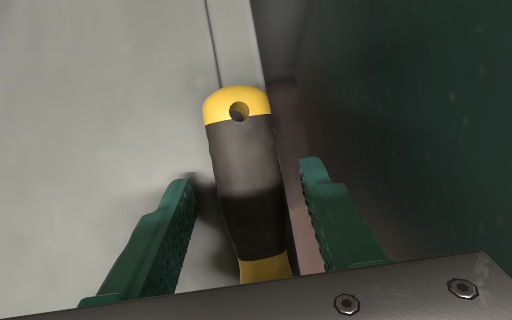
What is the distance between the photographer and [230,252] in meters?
0.161

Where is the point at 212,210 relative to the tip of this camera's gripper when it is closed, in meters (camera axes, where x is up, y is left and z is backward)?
(-0.015, 0.019, -0.010)

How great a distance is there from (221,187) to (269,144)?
29 mm

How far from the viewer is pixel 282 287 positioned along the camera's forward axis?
0.200 feet

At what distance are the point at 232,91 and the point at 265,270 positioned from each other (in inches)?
3.23

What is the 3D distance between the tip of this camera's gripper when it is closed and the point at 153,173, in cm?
5.3

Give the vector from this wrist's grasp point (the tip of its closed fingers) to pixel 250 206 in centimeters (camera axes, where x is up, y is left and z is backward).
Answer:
(-0.8, -0.2, 2.1)

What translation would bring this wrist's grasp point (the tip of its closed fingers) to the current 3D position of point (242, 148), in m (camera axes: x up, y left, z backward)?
(0.018, 0.001, 0.023)

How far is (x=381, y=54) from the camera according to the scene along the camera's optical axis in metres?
0.259

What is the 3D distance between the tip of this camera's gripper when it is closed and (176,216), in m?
0.042

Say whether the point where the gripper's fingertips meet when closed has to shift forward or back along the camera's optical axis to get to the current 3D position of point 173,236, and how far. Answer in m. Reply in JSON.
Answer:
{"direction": "back", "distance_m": 0.036}

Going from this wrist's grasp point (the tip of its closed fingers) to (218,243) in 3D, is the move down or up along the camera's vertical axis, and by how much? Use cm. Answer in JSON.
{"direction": "down", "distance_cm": 3.3}

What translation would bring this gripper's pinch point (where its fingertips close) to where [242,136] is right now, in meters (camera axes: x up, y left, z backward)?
(0.023, 0.001, 0.022)

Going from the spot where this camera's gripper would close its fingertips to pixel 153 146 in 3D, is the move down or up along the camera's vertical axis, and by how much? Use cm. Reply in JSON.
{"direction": "up", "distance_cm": 2.0}

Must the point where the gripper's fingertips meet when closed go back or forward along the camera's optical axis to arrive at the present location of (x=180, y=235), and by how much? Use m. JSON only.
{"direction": "back", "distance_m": 0.030}

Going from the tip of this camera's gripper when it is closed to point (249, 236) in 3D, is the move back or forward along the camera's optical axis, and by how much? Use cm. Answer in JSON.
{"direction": "back", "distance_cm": 1.9}

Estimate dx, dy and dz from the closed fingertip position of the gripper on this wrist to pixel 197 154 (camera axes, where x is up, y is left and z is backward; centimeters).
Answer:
(1.6, 2.7, -1.0)

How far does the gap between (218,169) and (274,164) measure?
0.025m

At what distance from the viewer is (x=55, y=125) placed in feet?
0.550

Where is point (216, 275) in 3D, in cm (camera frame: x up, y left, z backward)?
(-6.3, 2.1, -16.2)
